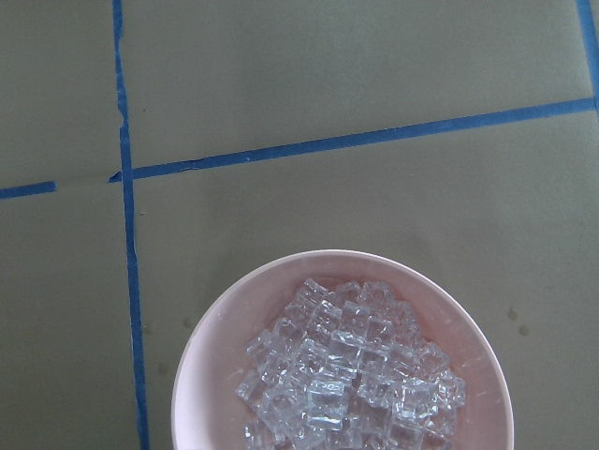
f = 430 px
the ice seen at (351,376) further from lens than the point at (454,185)
(yes/no) Answer: no
How far does the point at (299,289) lie from the point of view of this shot? Round it. Say it as you would aloud. Answer: thirteen inches
How far is the point at (97,112) located from the ice seen at (351,376)? Round it. Say it as you would aloud. Answer: thirteen inches
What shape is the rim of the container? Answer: Round, like a circle
Which is more close to camera, the point at (354,41) or the point at (378,344)? Answer: the point at (378,344)
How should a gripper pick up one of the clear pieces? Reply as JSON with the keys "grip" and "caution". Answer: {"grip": "Close gently on two opposite sides of a piece near the top of the pile", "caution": "The pieces are see-through and may be slippery, so check the hold before lifting"}
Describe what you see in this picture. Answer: A pale pink bowl holding many clear, ice-like cubes sits on a brownish-grey surface marked with lines of blue tape.
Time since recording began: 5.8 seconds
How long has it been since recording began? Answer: It has been 5.8 seconds since recording began.
